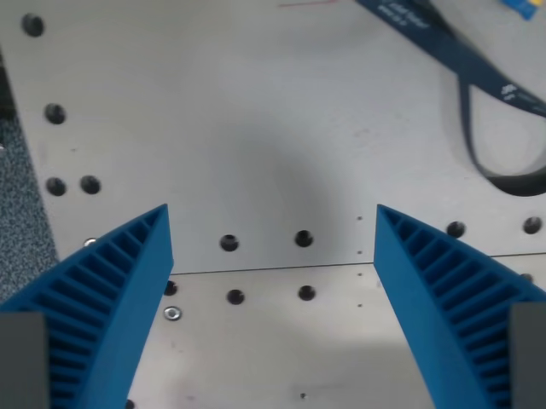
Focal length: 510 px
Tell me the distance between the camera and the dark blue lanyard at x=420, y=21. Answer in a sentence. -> The distance between the lens and the dark blue lanyard at x=420, y=21 is 15.8 inches.
